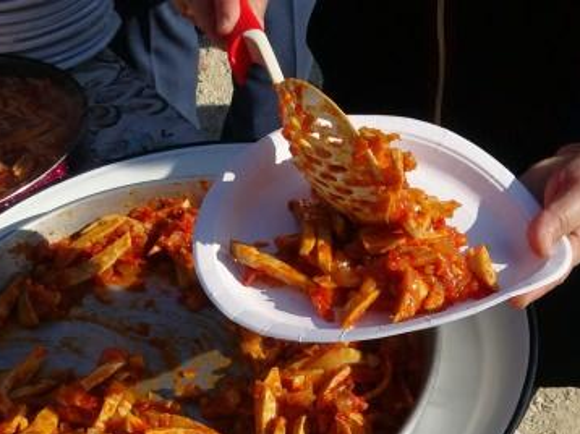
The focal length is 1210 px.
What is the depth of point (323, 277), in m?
0.89
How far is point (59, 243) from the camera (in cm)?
103.3
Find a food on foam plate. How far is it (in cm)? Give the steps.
Pixel: (376, 243)
Opposite edges: (289, 208), (496, 282)
Apparent span = √((496 − 289)² + (282 − 208)²) = 220 px
True span ≈ 16.0 cm
Depth = focal length × true span ÷ apparent span = 1210 × 16.0 ÷ 220 = 88.0 cm
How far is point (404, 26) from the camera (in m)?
1.13
